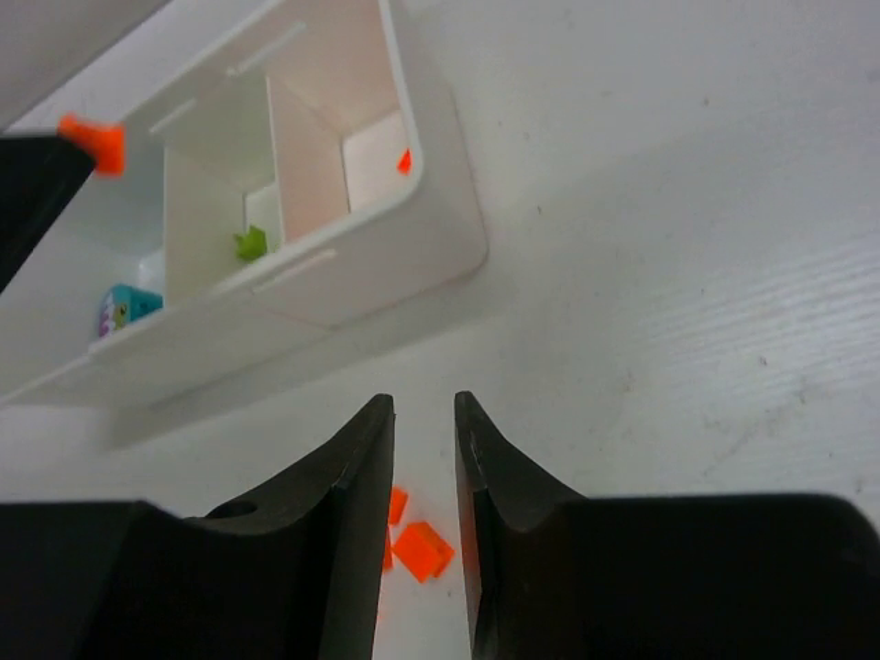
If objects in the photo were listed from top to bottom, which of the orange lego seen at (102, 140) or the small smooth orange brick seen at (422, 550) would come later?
The small smooth orange brick.
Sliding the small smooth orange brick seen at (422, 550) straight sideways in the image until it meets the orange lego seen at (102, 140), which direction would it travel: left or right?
Left.
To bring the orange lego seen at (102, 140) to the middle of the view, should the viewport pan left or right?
Left.
